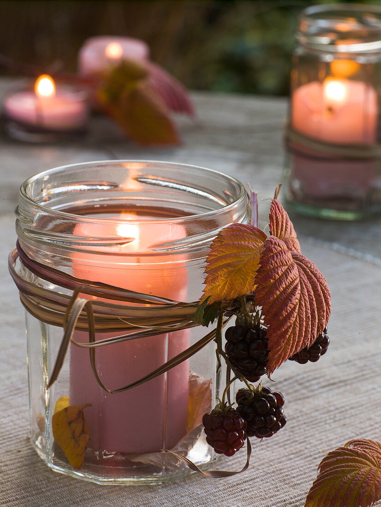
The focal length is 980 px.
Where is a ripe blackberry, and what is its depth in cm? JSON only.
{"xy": [247, 350], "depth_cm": 35.2}
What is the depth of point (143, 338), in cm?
37.4
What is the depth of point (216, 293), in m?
0.356
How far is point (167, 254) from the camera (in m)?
0.367
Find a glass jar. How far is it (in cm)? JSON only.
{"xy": [135, 257], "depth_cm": 36.4}
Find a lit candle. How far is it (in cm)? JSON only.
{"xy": [136, 356], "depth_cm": 37.5}
